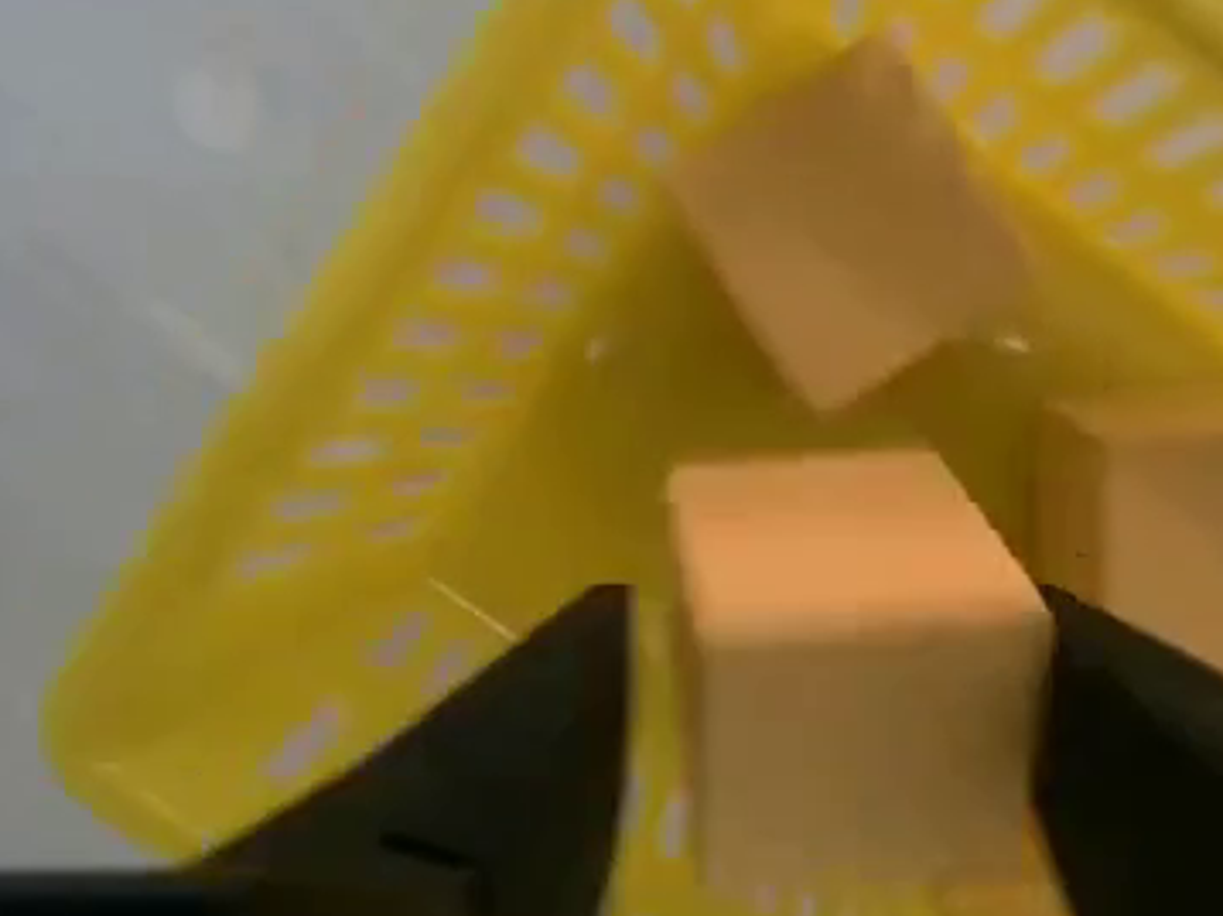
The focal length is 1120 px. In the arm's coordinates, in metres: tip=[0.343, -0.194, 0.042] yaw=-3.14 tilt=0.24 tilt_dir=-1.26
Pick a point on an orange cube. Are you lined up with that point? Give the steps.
Orange cube: at (855, 651)
Going straight down, the gripper lands at: (848, 641)
Offset right in the image ≈ 0.000 m
Offset up in the image ≈ 0.005 m
Image right, in the arm's axes = (cos(yaw), sin(yaw)) = (cos(-3.14), sin(-3.14)) = (-1.000, -0.002)
Image up, in the arm's axes = (-sin(yaw), cos(yaw)) = (0.002, -1.000)
Move = offset right × image right + offset up × image up = 0.000 × (-1.000, -0.002) + 0.005 × (0.002, -1.000) = (0.000, -0.005) m
New position = tip + move = (0.343, -0.194) + (0.000, -0.005) = (0.343, -0.199) m
Distance to move = √(0.000² + (-0.005)²) = 0.005 m
Lined up (within 0.02 m)? 0.005 < 0.02, so yes
